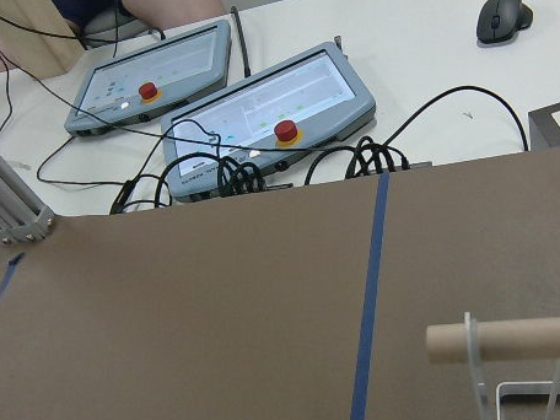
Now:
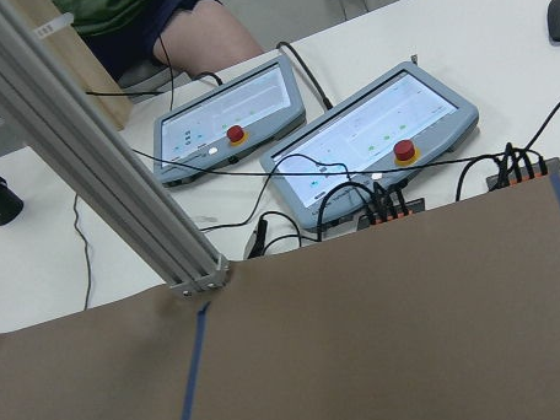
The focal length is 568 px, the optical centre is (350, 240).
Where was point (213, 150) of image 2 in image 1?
[124, 105]
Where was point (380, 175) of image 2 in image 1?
[257, 152]
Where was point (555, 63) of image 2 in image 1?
[475, 64]
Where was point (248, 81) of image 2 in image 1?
[185, 41]
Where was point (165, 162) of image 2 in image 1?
[80, 111]
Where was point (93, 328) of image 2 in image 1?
out of view
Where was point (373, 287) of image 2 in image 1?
[171, 264]
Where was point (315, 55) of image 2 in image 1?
[260, 25]
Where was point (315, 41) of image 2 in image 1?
[267, 10]
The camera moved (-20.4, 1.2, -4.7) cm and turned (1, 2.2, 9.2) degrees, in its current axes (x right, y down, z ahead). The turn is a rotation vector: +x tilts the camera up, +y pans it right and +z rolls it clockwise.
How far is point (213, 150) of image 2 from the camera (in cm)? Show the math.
Same point in image 1: (124, 105)
Lens distortion: small
Corrected for the turn = (124, 105) rotated by (-1, -2.2, -9.2) degrees = (81, 153)
Shift in x = 81 - 213 = -132 px
Pixels from centre = 81 - 350 = -269 px
Depth = (focal length × move right - pixels from centre × move ahead) / shift = (568 × (-20.4) - (-269) × (-4.7)) / (-132) = (-11587.2 - 1264.3) / (-132) = -12851.5 / (-132) = 97.4 cm
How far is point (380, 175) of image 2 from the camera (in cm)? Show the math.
Same point in image 1: (257, 152)
Lens distortion: small
Corrected for the turn = (257, 152) rotated by (-1, -2.2, -9.2) degrees = (223, 179)
Shift in x = 223 - 380 = -157 px
Pixels from centre = 223 - 350 = -127 px
Depth = (focal length × move right - pixels from centre × move ahead) / shift = (568 × (-20.4) - (-127) × (-4.7)) / (-157) = (-11587.2 - 596.9) / (-157) = -12184.1 / (-157) = 77.6 cm
